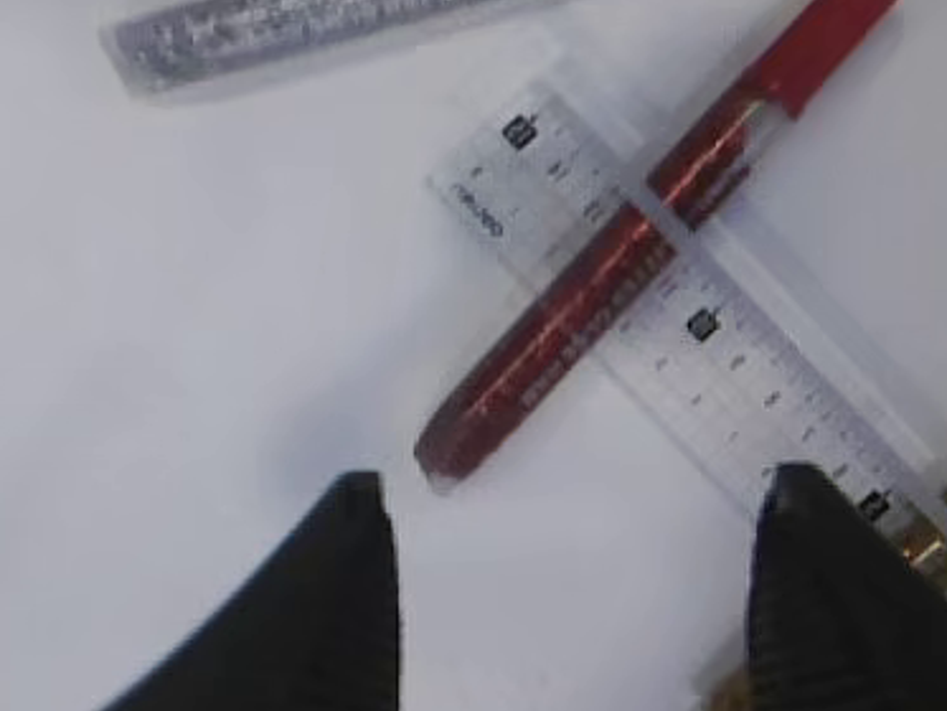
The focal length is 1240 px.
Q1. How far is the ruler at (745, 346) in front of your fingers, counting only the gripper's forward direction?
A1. The ruler at (745, 346): 4.6 inches.

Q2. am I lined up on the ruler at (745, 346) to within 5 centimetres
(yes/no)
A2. No

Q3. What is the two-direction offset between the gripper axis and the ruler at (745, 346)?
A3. You'd move 1.4 inches right and 1.9 inches down.

